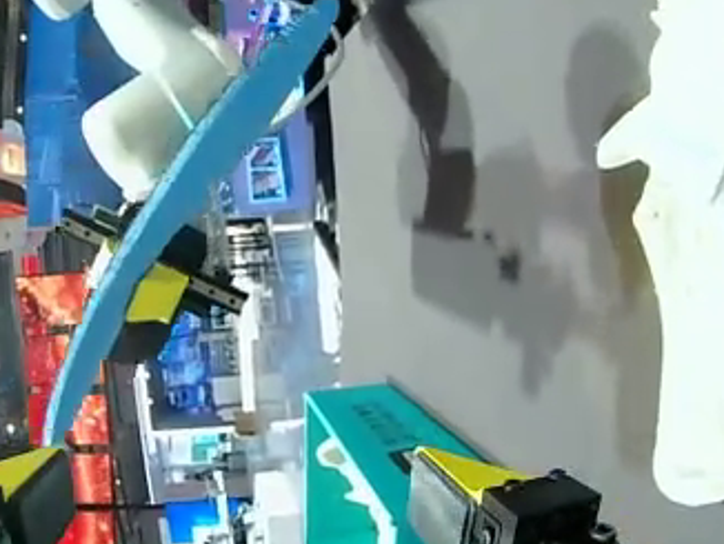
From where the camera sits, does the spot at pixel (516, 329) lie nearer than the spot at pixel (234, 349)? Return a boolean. True
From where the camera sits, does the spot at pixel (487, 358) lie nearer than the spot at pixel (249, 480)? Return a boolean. True
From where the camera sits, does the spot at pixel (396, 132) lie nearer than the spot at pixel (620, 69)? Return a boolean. False
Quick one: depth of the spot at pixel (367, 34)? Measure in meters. ~0.707 meters.
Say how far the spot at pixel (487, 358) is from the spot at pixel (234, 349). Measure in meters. ~6.156 meters.
